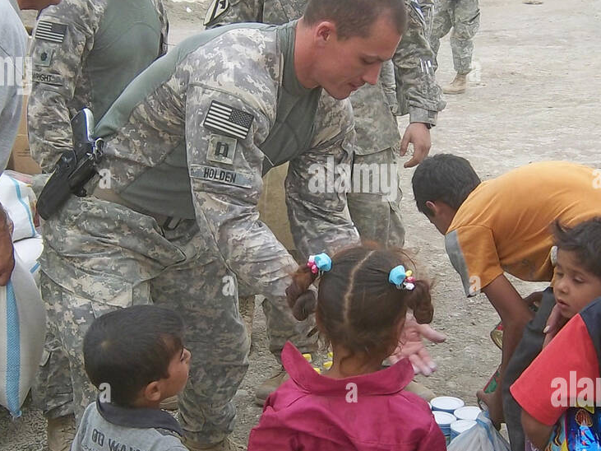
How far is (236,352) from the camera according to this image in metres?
3.31

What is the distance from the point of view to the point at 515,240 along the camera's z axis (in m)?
3.19

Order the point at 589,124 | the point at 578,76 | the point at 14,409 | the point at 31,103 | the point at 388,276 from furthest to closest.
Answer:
the point at 578,76 → the point at 589,124 → the point at 31,103 → the point at 14,409 → the point at 388,276

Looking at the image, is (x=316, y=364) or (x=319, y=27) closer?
(x=319, y=27)

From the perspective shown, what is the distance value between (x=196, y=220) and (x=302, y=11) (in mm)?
1677

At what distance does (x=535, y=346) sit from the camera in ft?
9.12

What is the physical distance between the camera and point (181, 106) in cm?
276

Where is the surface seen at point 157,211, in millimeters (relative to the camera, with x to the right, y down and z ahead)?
(-480, -49, 2942)

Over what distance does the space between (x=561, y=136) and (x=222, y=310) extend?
6016 mm

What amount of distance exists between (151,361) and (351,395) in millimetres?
557

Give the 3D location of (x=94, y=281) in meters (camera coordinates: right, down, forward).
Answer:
(-0.67, 0.18, 2.88)

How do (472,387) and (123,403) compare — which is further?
(472,387)

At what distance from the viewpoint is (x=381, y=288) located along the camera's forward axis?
2.15 meters

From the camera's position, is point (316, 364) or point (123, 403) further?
point (316, 364)

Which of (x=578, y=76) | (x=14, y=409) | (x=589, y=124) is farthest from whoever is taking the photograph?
(x=578, y=76)

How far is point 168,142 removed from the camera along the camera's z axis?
113 inches

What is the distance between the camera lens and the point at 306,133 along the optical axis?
2.91 meters

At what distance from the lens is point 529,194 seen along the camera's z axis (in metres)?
3.14

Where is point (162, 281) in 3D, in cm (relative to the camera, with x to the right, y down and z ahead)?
(-50, 20, 316)

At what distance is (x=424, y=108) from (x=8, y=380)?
2598mm

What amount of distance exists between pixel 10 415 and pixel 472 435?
212 centimetres

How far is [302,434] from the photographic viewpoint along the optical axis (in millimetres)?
2106

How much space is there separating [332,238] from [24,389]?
1.18 meters
